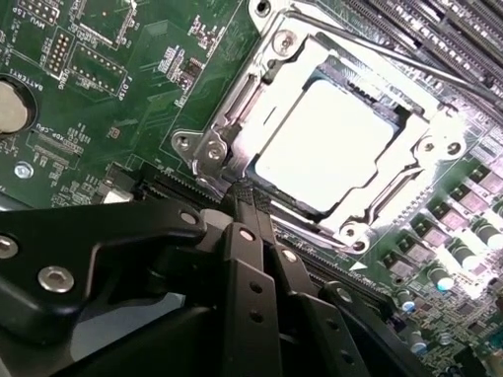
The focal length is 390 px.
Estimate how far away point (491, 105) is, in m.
0.146
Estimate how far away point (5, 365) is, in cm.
6.5
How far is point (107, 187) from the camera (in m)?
0.168
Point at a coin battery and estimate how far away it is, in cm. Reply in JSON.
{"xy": [3, 108], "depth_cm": 14.7}
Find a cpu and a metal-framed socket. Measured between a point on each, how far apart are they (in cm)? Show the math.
Cpu: pixel (333, 144), depth ≈ 14.9 cm
Metal-framed socket: pixel (225, 137), depth ≈ 15.2 cm
Gap across the image ≈ 4.1 cm
Depth gap = 15.2 − 14.9 = 0.3 cm
Straight-line distance = √(gap across the image² + depth gap²) = √(4.1² + 0.3²) = 4.1 cm
